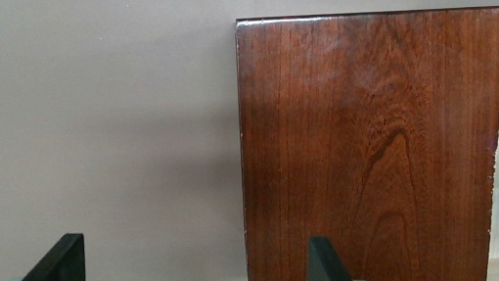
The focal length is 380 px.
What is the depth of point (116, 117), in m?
0.59
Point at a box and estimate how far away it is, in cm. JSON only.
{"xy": [370, 156], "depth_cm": 37.9}
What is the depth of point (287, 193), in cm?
38.8
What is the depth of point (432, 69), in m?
0.36
